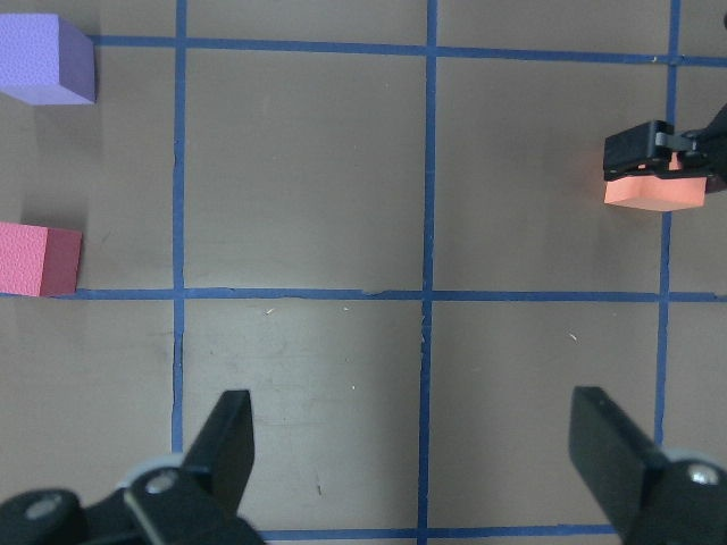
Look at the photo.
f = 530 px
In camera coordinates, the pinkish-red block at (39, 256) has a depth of 44.5 cm.
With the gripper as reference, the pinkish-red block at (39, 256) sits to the left.
